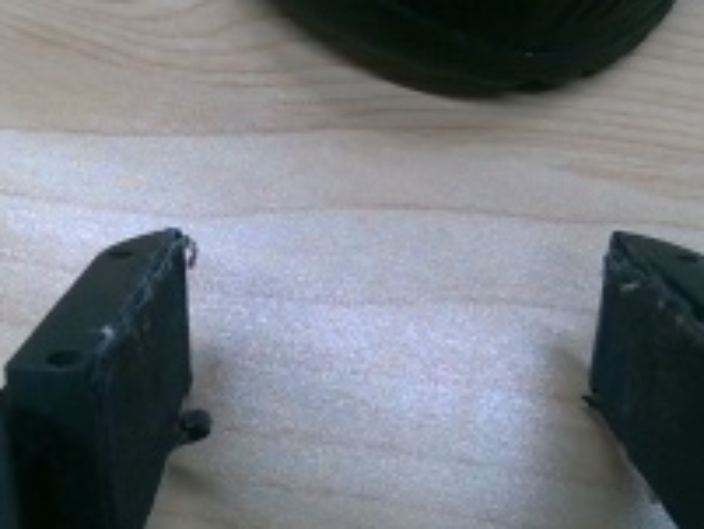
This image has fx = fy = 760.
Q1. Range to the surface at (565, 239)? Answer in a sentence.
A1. The range from the camera to the surface at (565, 239) is 0.121 metres.

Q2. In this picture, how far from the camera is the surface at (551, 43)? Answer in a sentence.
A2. The surface at (551, 43) appears at a camera distance of 0.125 metres.

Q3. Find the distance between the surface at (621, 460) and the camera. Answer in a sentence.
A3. The z-distance from the camera to the surface at (621, 460) is 0.104 metres.

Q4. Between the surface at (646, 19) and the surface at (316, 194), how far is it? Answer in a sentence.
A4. The surface at (646, 19) lies at a distance from the surface at (316, 194) of about 0.067 metres.

